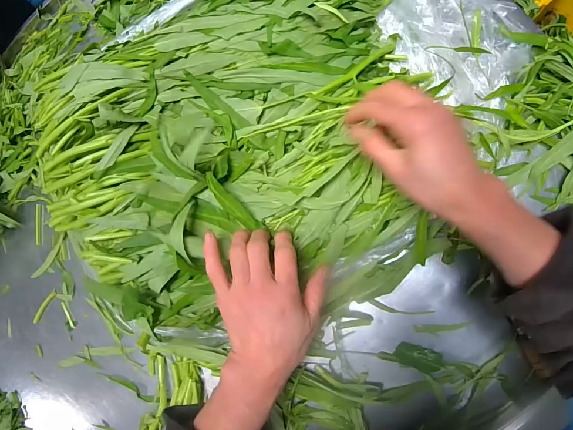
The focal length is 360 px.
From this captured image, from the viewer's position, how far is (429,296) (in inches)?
17.09

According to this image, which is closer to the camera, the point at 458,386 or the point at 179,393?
the point at 458,386

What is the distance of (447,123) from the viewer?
9.83 inches

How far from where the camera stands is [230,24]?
405 mm

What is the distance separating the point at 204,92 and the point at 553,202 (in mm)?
487

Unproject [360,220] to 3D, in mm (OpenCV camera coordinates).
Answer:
(76, 7, 368)

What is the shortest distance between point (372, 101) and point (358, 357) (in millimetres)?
322

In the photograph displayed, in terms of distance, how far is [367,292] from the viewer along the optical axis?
0.419m

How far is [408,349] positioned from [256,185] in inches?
10.97

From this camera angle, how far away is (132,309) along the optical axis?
348 mm

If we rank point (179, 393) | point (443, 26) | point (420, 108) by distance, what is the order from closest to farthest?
1. point (420, 108)
2. point (443, 26)
3. point (179, 393)

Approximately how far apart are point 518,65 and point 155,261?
507 millimetres

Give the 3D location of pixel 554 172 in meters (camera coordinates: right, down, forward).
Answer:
(0.376, -0.049, 0.407)

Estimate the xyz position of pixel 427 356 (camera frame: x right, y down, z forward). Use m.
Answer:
(0.173, 0.189, 0.418)

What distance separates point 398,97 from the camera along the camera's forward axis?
266 millimetres

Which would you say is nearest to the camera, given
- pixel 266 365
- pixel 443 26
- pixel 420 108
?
pixel 420 108

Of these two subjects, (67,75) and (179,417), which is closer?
(179,417)

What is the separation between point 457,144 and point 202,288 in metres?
0.286

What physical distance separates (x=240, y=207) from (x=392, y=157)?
0.171 metres

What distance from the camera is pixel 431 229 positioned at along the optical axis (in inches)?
16.12

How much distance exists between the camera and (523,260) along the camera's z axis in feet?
0.800

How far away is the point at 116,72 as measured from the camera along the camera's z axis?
36.8 centimetres

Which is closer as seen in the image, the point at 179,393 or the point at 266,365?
the point at 266,365
